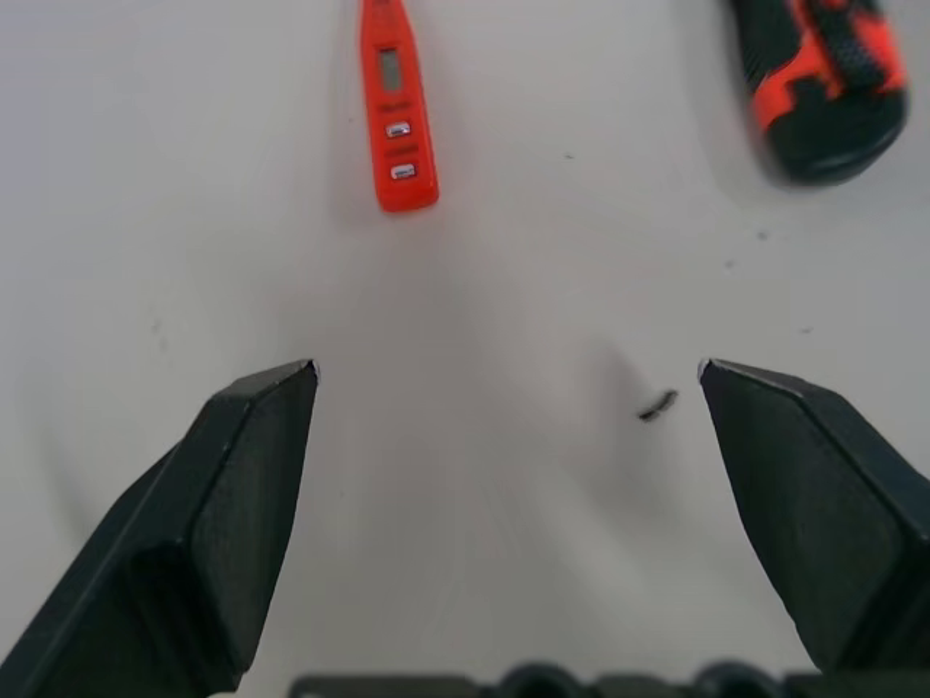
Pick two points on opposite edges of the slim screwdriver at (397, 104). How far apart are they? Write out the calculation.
True size ≈ 1.6 cm
Edge pixels: (366, 108), (424, 102)
Apparent size = √((424 - 366)² + (108 - 102)²) = 58 px
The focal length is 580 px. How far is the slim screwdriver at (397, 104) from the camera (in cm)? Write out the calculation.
Depth = focal length × true size / apparent size = 580 × 1.6 / 58 = 16.0 cm
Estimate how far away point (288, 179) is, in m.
0.160
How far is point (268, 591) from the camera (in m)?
0.076
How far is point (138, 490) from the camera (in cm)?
6.4
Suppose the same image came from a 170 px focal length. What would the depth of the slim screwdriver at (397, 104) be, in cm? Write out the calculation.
Depth = focal length × true size / apparent size = 170 × 1.6 / 58 = 4.7 cm
